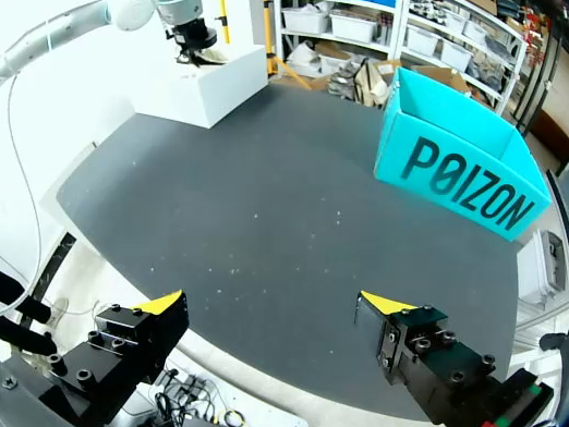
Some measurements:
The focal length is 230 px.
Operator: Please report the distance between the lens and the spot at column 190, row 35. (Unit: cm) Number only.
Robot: 40.4
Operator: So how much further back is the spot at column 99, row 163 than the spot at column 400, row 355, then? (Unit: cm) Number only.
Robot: 41.6
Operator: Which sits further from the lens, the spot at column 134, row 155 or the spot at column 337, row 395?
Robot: spot at column 134, row 155
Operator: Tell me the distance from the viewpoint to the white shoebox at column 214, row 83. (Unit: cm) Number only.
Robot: 46.6
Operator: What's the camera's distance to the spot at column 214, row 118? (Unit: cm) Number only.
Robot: 52.8
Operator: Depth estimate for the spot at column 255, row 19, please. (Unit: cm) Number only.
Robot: 164.0
